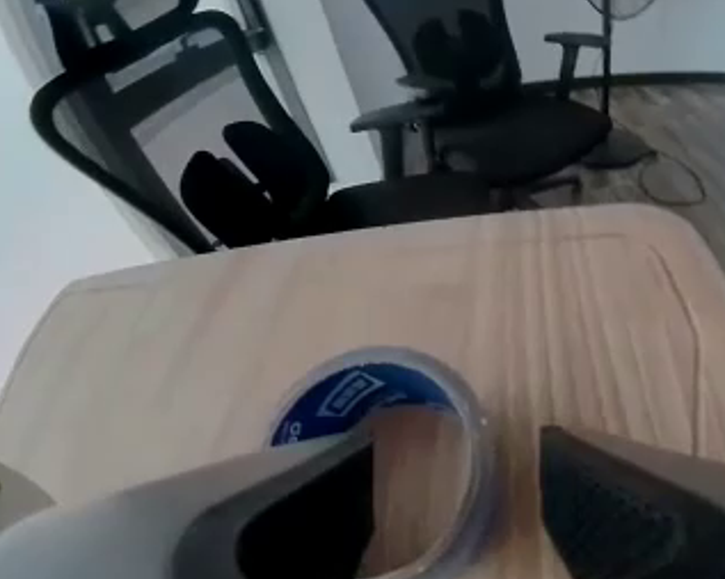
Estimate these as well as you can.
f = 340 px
### Of the blue label at (321,413) and the point at (625,216), which sits deeper in the scene?
the point at (625,216)

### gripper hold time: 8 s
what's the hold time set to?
8 s

### Please report the distance between the lens and the roll at (449,472).
14 centimeters

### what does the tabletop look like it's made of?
Light wood or wood-look laminate

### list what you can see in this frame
A roll of tape on a table, two black office chairs, part of a stand fan, a cable on the floor and the gripper's jaws.

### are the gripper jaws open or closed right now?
The jaws are open, with a gap between them.

